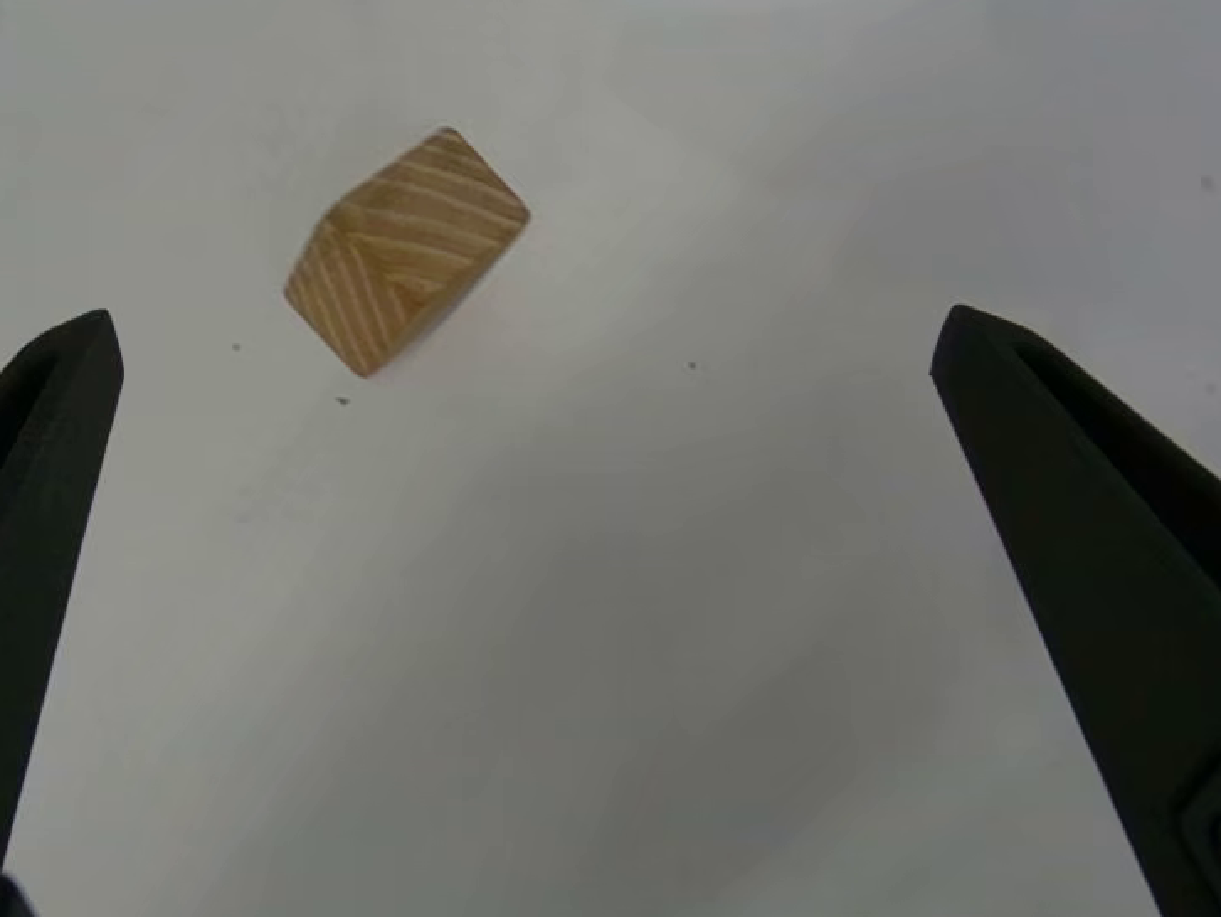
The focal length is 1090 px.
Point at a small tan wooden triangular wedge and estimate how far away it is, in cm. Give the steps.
Position in the image: (414, 234)
Edges: (315, 328), (487, 165)
Apparent size = √((487 - 315)² + (328 - 165)²) = 237 px
Actual size ≈ 4.7 cm
Distance from the camera = focal length · actual size / apparent size = 1090 · 4.7 / 237 = 21.6 cm
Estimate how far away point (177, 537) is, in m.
0.234
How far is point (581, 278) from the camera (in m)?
0.210
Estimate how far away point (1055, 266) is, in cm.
19.4
